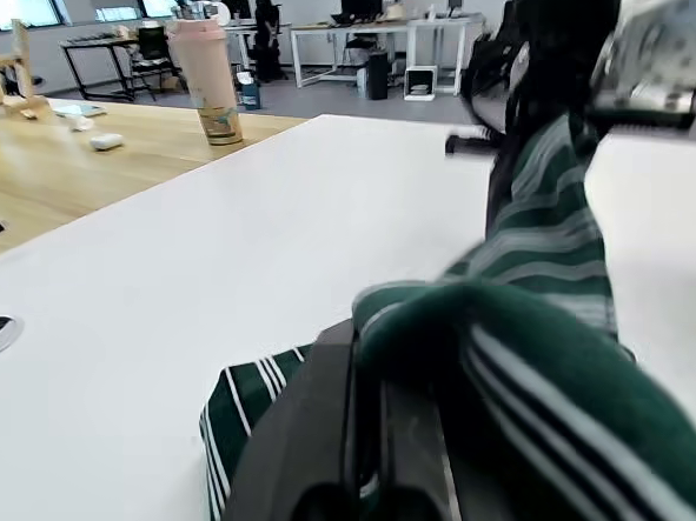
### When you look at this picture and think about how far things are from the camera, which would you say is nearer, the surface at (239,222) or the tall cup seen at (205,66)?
The surface at (239,222).

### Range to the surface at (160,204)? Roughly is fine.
439 mm.

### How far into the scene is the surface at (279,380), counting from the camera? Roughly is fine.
188 mm.

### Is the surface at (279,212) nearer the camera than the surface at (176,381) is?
No.

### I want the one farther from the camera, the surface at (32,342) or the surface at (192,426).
The surface at (32,342).

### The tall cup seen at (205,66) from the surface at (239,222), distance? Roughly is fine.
355 mm.

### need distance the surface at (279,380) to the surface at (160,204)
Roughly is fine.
339 mm.

